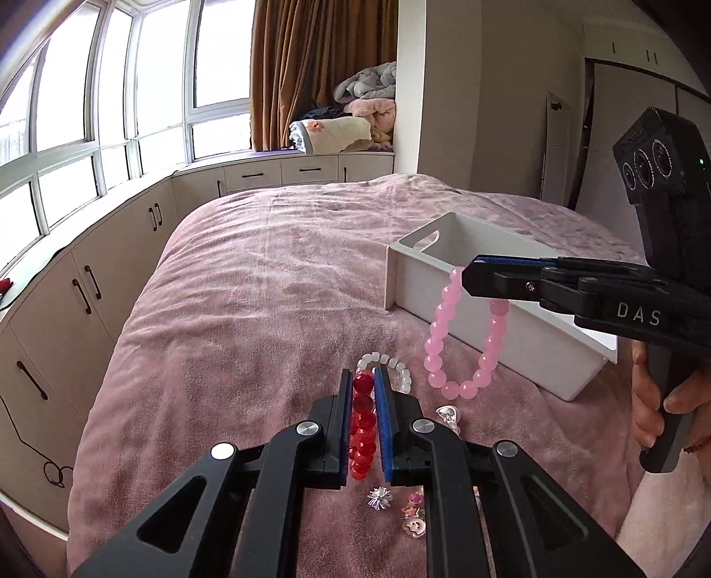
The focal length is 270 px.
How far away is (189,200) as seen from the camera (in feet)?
4.494

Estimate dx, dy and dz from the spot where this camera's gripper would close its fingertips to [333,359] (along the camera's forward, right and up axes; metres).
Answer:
(0.164, -0.027, -0.022)

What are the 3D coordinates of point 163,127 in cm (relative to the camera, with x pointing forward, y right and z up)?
(142.4, -158.5, 146.2)

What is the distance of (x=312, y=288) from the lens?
0.388 meters

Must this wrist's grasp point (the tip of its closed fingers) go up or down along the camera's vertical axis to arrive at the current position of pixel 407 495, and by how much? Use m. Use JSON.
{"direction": "down", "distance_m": 0.122}

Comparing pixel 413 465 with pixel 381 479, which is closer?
pixel 413 465

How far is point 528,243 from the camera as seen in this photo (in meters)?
0.339

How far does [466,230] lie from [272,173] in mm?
1440

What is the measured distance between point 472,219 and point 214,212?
0.604 metres

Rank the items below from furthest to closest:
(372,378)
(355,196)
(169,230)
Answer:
1. (169,230)
2. (355,196)
3. (372,378)

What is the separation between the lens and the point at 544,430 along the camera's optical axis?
0.220 m

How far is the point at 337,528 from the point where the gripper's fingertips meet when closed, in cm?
13.9

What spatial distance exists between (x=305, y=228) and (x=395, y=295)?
263 millimetres

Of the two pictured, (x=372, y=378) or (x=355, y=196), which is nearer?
(x=372, y=378)

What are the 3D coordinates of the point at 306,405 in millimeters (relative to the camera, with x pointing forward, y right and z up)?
(248, -50, -95)

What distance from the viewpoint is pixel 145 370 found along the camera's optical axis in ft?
0.817

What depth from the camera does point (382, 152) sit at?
1562 mm

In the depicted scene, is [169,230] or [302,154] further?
[302,154]

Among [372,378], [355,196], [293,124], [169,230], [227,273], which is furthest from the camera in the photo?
[293,124]

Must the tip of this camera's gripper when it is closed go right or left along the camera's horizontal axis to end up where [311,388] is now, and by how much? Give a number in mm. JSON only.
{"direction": "left", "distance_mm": 47}

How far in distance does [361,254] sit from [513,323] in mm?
288

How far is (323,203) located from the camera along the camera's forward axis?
654 millimetres

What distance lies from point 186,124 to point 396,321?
7.569ft

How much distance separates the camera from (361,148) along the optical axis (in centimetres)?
152.7

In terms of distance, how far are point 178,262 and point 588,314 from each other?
565 millimetres

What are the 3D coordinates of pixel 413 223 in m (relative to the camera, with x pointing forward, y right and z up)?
(0.583, 0.122, 0.186)

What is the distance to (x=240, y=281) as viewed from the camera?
0.392m
